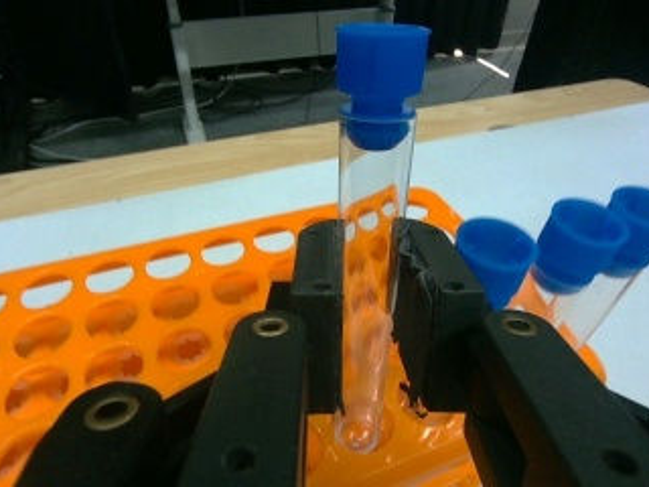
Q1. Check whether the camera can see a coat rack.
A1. No.

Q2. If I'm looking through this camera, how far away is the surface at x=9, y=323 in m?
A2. Around 0.155 metres.

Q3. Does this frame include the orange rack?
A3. Yes.

